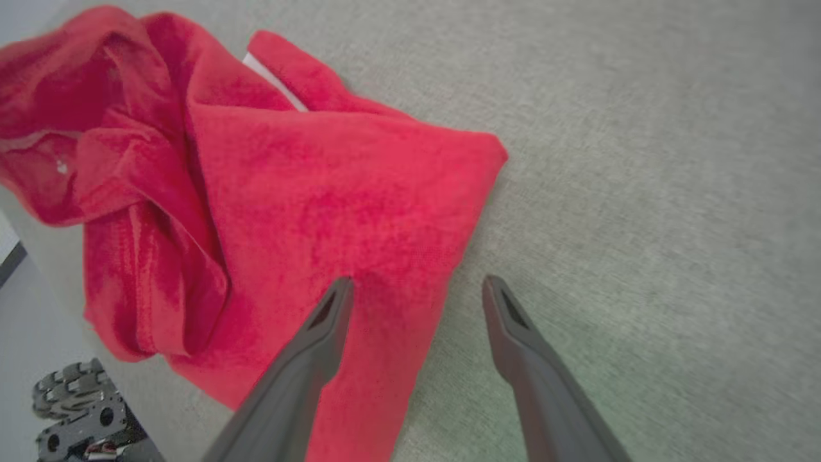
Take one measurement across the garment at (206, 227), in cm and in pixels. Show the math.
Actual span ≈ 16.5 cm
Endpoints: (146, 357), (292, 45)
Span in the image = √((292 - 146)² + (357 - 45)²) = 344 px
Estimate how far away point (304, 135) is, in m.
0.120
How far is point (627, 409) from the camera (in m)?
0.121
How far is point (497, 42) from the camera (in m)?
0.182
